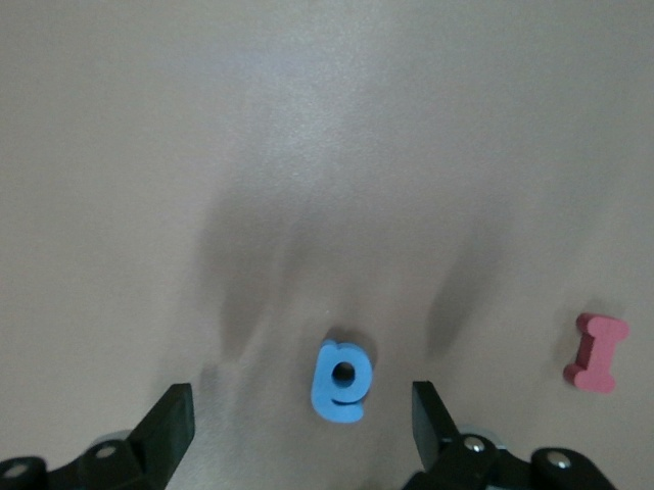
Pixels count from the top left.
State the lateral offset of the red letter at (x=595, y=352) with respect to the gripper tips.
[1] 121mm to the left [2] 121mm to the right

2

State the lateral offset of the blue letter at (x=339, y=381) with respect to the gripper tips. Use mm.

15mm to the right.

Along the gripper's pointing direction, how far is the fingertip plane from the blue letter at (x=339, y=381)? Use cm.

0.6cm.

